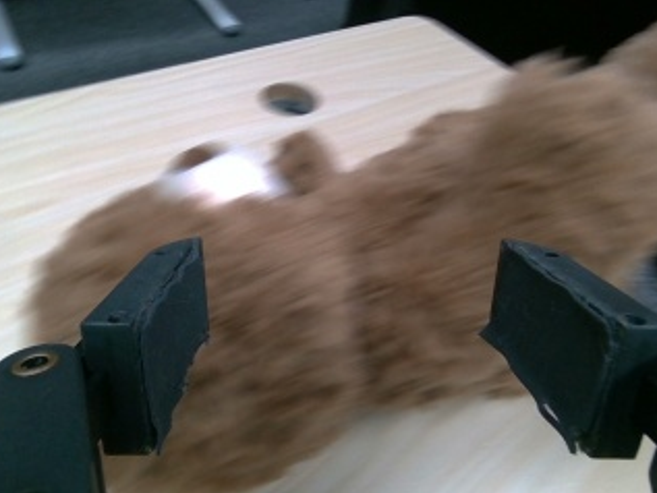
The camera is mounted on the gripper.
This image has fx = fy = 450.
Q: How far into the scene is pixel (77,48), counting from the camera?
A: 147.0 centimetres
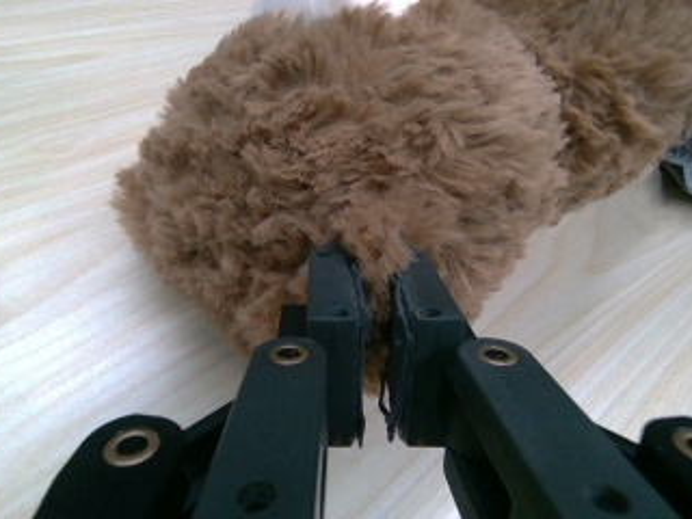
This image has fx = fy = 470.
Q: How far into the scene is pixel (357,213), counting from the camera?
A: 10.6 centimetres
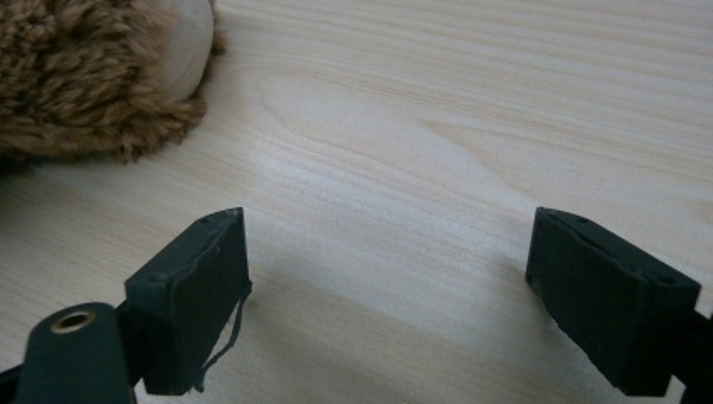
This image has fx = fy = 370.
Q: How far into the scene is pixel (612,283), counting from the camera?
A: 6.4 centimetres
